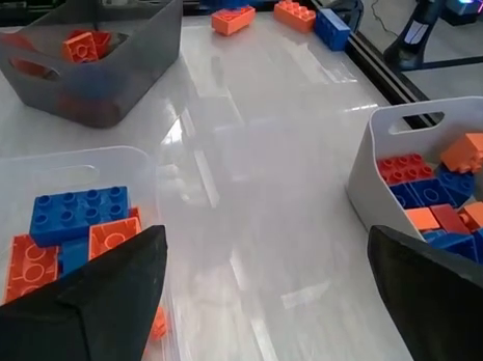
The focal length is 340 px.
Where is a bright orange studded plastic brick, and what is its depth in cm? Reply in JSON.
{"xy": [293, 15], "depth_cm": 51.3}
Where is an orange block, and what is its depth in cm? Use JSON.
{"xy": [474, 150], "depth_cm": 29.1}
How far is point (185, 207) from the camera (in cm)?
30.4
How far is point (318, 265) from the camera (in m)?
0.277
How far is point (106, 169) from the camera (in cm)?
32.6
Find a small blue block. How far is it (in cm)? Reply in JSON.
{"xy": [457, 182], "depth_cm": 30.9}
